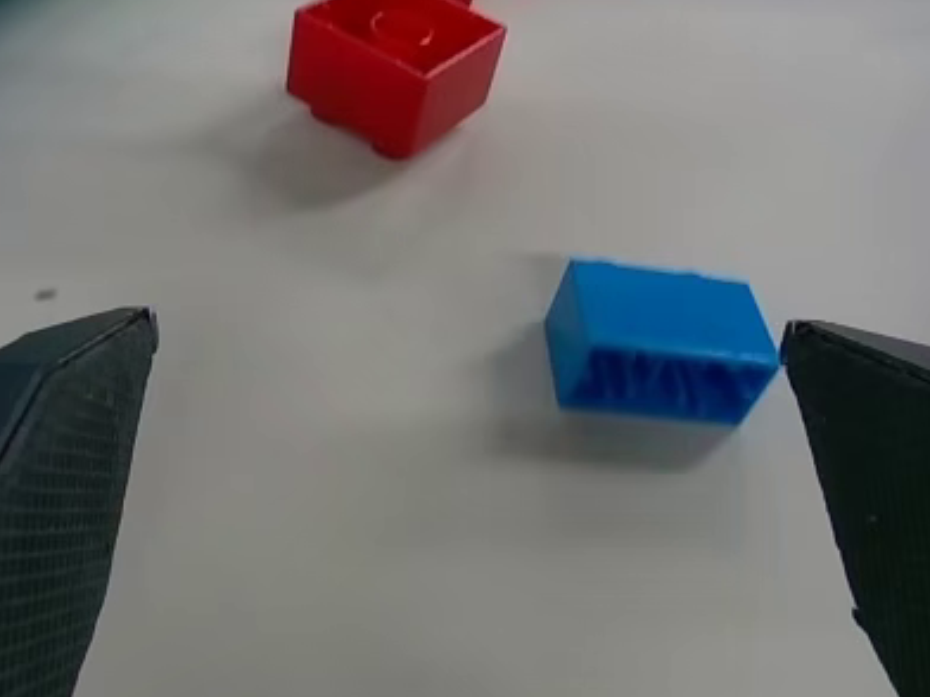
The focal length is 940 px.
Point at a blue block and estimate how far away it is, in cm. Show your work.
Pixel: (663, 342)
Endpoints: (653, 418), (669, 270)
Apparent size = √((669 - 653)² + (418 - 270)²) = 149 px
Real size ≈ 2.5 cm
Distance from the camera = focal length × real size / apparent size = 940 × 2.5 / 149 = 15.8 cm
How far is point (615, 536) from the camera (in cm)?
13.8
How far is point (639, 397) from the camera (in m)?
0.152
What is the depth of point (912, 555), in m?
0.077
